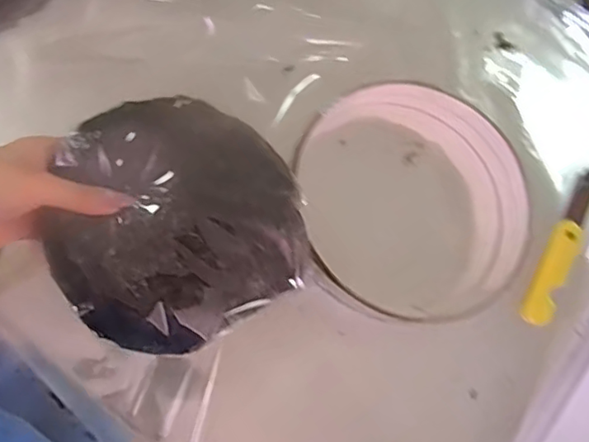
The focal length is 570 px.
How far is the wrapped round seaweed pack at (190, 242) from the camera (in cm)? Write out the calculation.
Opposite edges: (38, 225), (305, 225)
True size ≈ 18.6 cm
Apparent size = 305 - 38 = 267 px
Depth = focal length · true size / apparent size = 570 · 18.6 / 267 = 39.7 cm
